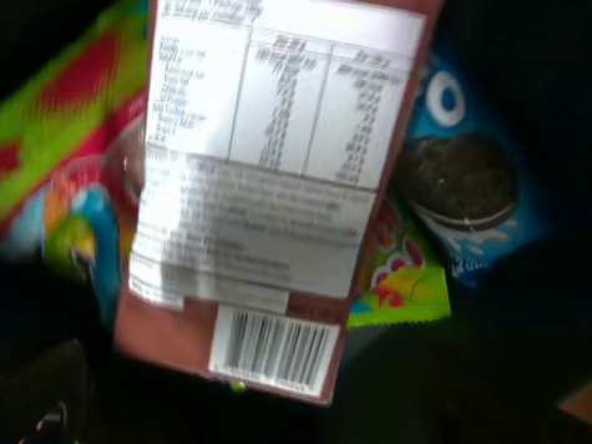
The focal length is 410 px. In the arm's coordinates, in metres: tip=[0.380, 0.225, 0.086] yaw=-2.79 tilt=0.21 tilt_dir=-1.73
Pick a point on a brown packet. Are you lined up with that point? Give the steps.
Brown packet: pixel (274, 198)
Going straight down, the gripper lands at: (235, 312)
Gap right in the image: about 0.009 m
Gap up in the image: about 0.037 m
Image right, in the arm's axes = (cos(yaw), sin(yaw)) = (cos(-2.79), sin(-2.79)) = (-0.939, -0.344)
Image up, in the arm's axes = (-sin(yaw), cos(yaw)) = (0.344, -0.939)
Move = gap right * image right + gap up * image up = 0.009 * (-0.939, -0.344) + 0.037 * (0.344, -0.939) = (0.004, -0.038) m
Target = tip + move = (0.380, 0.225) + (0.004, -0.038) = (0.384, 0.187) m
Length of the move = sqrt(0.004^2 + (-0.038)^2) = 0.038 m
Lined up (within 0.02 m)? 0.038 >= 0.02, so no
